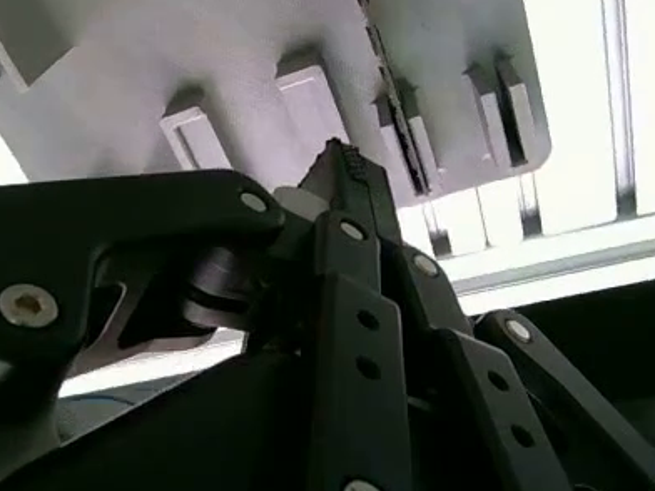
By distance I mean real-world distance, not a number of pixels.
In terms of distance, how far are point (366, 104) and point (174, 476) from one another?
20.2 centimetres

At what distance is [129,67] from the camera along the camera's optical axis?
24.4 centimetres

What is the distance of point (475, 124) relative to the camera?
25.6 cm

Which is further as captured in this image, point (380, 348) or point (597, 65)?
point (597, 65)

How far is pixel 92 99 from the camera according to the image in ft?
0.826

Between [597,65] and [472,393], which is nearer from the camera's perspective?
[472,393]

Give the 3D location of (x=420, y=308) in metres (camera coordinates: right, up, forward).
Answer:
(0.016, -0.011, 0.115)

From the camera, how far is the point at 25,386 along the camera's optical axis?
71mm

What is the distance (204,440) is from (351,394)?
0.018 metres

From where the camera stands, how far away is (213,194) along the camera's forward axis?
11.2 cm

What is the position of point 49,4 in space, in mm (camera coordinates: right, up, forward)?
(-100, 87, 231)

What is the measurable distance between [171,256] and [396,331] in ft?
0.119

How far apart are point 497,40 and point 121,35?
13.7cm

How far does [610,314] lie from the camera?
1.114 metres

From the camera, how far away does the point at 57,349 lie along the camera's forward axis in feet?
0.237

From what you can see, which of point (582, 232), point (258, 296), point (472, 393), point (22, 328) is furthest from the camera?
point (582, 232)

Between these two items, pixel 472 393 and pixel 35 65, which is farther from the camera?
pixel 35 65

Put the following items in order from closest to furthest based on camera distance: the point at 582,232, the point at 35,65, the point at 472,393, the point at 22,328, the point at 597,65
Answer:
the point at 22,328 < the point at 472,393 < the point at 35,65 < the point at 597,65 < the point at 582,232

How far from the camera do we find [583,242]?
294 mm

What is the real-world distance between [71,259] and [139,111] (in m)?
0.184

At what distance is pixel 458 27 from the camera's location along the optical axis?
23.5cm

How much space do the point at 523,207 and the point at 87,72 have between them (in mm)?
187

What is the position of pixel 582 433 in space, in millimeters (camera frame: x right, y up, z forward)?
(41, -30, 108)
